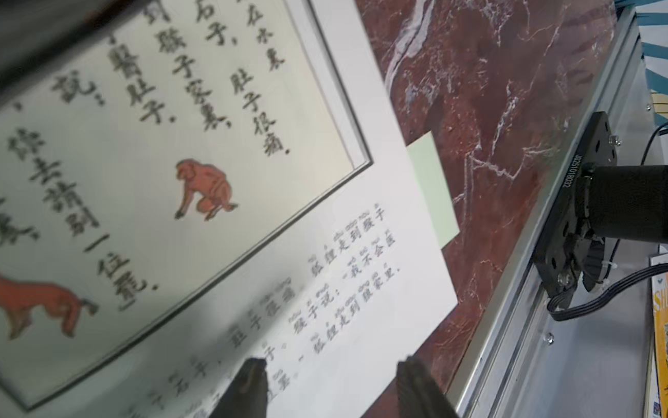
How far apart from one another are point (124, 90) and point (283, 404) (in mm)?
131

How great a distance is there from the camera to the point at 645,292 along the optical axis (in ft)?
1.664

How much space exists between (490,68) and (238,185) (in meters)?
0.208

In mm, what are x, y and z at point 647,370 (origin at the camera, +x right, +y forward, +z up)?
(449, 522, -214)

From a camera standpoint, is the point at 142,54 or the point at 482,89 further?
the point at 482,89

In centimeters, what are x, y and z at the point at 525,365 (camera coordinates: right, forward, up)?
(15.6, 29.6, -11.8)

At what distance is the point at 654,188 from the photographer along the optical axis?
287 millimetres

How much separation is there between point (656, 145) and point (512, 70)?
18.19 inches

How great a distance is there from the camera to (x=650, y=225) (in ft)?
0.958

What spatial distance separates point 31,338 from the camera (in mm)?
100

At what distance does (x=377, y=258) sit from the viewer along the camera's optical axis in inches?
7.07

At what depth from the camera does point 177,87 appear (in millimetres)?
111

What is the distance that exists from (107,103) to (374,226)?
4.81 inches

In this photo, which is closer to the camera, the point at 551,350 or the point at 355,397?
the point at 355,397

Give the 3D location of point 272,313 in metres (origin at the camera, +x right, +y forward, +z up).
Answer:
(-0.025, 0.146, -0.039)

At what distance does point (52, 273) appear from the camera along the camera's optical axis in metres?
0.101

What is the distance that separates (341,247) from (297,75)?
0.244 ft

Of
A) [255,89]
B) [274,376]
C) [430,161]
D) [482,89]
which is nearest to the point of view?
[255,89]

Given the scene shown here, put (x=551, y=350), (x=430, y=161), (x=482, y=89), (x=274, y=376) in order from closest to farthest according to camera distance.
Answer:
(x=274, y=376), (x=430, y=161), (x=482, y=89), (x=551, y=350)

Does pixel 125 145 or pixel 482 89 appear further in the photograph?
pixel 482 89

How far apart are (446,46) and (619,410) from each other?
489mm

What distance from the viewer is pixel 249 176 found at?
5.11 inches

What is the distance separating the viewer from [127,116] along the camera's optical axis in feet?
0.344
